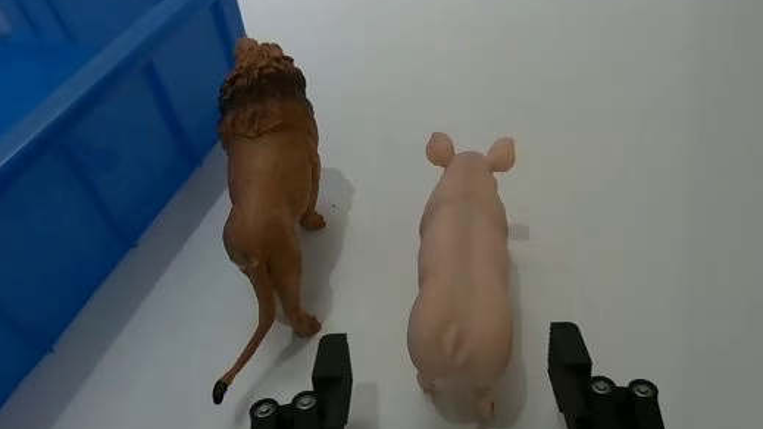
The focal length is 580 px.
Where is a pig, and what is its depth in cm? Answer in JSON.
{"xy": [462, 262], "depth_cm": 17.1}
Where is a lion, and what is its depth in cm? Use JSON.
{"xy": [268, 179], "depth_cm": 18.9}
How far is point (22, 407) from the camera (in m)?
0.189
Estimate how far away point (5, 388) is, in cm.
18.7
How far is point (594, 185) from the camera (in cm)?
25.7
